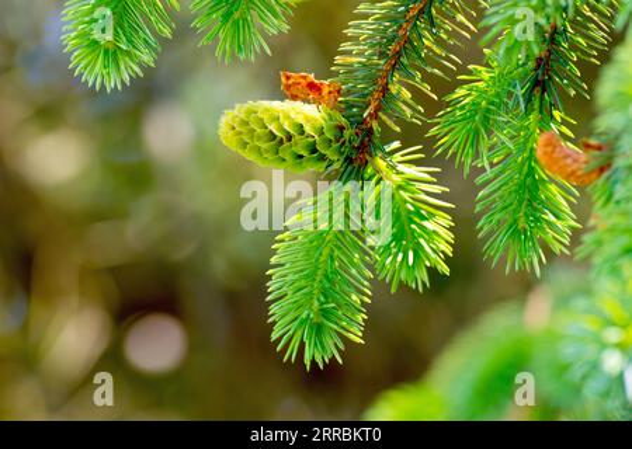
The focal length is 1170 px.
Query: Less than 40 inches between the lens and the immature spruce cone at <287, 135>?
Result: yes
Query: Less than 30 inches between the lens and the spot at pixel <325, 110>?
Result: yes
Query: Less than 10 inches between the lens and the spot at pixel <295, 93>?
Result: no
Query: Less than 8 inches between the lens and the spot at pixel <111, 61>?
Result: no
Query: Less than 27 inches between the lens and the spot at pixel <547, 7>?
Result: yes
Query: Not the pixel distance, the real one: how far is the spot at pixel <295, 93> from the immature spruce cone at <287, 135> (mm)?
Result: 26
